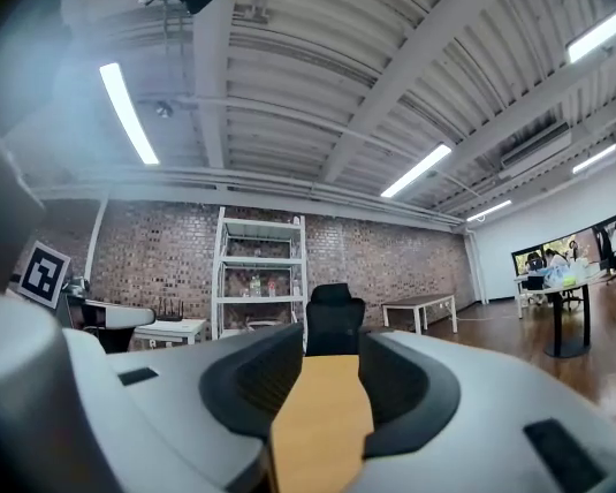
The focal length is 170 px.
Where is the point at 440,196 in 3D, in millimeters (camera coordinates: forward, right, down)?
(3240, 3007, -1160)

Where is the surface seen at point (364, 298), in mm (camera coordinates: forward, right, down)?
(2730, 920, 877)

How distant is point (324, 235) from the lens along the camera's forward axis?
2858 mm

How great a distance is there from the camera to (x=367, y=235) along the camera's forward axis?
312.1 cm

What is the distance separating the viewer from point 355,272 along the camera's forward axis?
2.822m

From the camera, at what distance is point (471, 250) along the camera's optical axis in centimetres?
399.8

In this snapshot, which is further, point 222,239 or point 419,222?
point 419,222

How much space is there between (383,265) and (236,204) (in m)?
2.732

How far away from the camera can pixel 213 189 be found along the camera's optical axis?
255.9 cm

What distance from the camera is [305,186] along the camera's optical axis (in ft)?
7.982

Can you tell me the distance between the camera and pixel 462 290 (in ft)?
11.859

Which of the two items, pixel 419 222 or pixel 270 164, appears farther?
pixel 419 222

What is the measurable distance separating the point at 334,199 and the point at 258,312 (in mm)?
2039

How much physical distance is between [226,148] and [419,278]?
4.132 metres

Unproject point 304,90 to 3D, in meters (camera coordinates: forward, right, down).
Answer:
(1.406, -0.081, -1.557)

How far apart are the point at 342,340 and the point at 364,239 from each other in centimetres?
222.2

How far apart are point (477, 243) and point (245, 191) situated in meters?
6.015

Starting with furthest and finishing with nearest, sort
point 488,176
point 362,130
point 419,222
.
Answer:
point 419,222, point 488,176, point 362,130

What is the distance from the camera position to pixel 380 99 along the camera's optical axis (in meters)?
1.230

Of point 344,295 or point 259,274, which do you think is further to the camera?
point 259,274

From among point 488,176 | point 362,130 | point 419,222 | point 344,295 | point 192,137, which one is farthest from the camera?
point 419,222

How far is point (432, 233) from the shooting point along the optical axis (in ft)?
12.530

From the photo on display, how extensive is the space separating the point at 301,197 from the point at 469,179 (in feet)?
11.127
